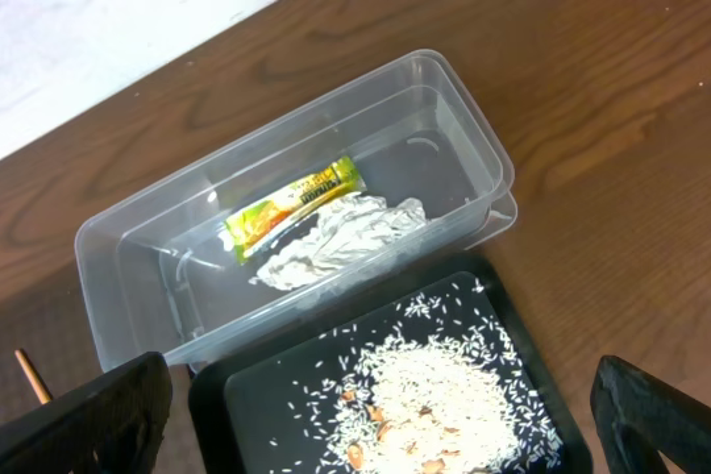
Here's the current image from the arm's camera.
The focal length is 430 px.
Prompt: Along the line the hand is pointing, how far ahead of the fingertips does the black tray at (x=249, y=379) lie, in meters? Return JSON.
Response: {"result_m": 0.217}

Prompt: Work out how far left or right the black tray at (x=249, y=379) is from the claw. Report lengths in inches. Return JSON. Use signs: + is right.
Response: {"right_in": -4.4}

